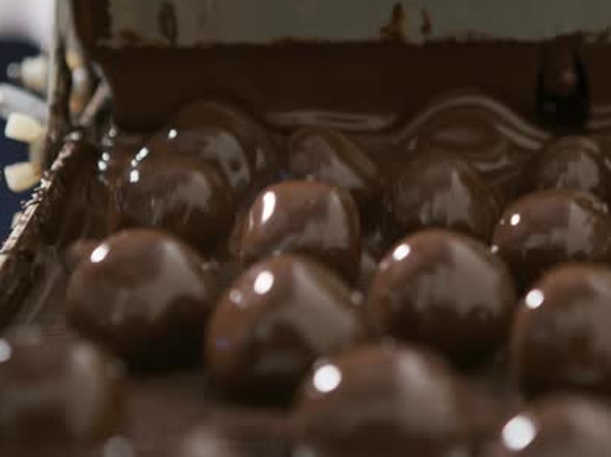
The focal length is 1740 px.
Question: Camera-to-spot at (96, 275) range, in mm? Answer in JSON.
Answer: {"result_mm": 352}

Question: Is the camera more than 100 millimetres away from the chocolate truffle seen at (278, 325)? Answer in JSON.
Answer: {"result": true}

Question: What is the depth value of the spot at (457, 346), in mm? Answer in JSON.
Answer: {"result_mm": 351}

